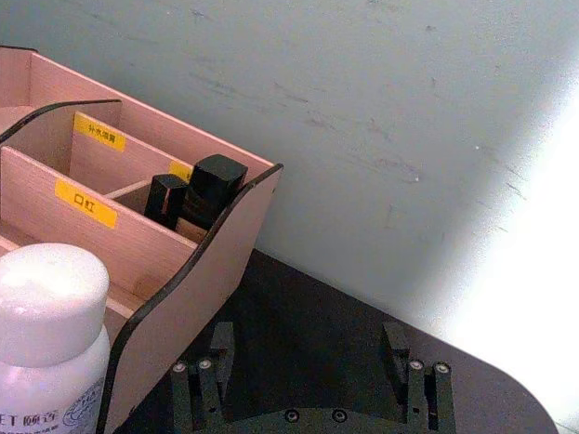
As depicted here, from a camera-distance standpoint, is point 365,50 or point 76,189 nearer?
point 76,189

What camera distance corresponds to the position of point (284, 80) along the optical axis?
38.2cm

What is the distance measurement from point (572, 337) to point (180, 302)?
0.418 meters

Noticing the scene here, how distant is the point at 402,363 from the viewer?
14.1 cm

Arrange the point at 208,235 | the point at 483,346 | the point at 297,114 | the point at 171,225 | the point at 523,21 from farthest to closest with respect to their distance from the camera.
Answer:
the point at 483,346
the point at 297,114
the point at 523,21
the point at 171,225
the point at 208,235

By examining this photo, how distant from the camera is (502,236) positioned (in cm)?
37.6

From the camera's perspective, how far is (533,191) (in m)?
0.353

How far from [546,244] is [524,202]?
52mm

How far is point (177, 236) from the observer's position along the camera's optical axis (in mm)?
231

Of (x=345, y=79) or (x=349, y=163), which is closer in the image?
(x=345, y=79)

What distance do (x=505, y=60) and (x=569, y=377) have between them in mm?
355

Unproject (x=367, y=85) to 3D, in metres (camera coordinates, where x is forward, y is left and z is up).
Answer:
(0.361, -0.077, 0.131)

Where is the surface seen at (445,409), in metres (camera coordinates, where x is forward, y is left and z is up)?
(0.119, -0.051, -0.063)

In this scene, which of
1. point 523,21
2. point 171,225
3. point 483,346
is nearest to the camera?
point 171,225

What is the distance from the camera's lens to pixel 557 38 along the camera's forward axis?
30.6cm

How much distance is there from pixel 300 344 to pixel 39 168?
0.815 ft

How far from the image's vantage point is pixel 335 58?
36.0 cm

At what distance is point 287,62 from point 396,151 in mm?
144

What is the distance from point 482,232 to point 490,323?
113mm

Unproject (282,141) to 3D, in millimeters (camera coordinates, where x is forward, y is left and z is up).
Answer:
(406, 7, 83)

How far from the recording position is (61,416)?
128 millimetres

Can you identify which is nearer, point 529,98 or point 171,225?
point 171,225

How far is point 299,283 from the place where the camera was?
41.5cm
